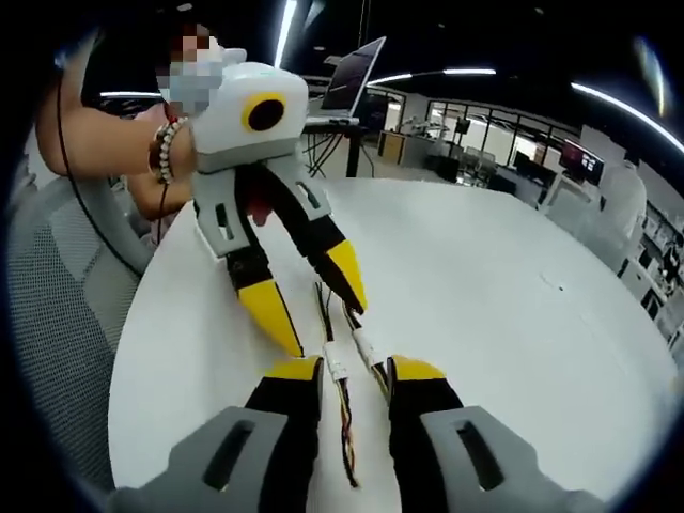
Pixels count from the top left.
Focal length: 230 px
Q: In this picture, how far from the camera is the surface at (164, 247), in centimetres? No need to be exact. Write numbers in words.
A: Twenty-four centimetres
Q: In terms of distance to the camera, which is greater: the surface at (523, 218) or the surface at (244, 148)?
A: The surface at (523, 218)
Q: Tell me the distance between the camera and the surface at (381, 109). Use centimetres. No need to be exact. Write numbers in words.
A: Four hundred ninety-three centimetres
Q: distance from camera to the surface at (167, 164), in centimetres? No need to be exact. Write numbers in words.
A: Thirteen centimetres
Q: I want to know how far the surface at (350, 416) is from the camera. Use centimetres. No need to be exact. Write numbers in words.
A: Twelve centimetres
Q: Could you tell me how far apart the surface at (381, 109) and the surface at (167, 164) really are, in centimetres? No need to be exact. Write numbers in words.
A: Six hundred twenty-two centimetres
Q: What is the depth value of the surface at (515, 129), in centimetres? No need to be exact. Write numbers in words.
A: Three hundred seventy-eight centimetres
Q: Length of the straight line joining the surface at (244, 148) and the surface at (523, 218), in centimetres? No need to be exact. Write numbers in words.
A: Seventy-five centimetres
